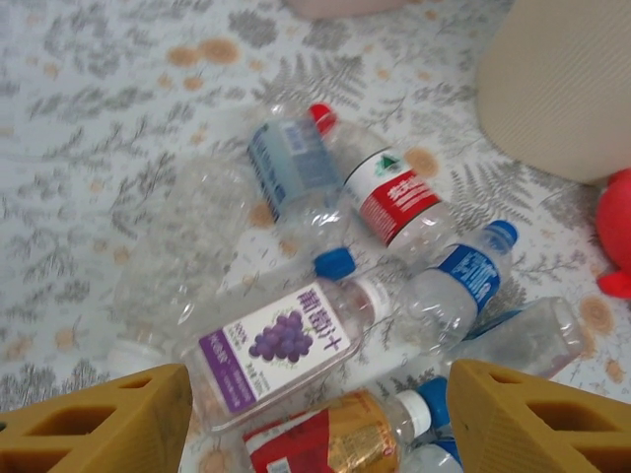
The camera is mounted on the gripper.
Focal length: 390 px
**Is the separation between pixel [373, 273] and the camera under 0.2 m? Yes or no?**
No

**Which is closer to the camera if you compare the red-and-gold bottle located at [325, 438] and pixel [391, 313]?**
red-and-gold bottle located at [325, 438]

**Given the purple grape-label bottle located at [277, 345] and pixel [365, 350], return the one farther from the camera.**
pixel [365, 350]

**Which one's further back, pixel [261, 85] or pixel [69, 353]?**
pixel [261, 85]

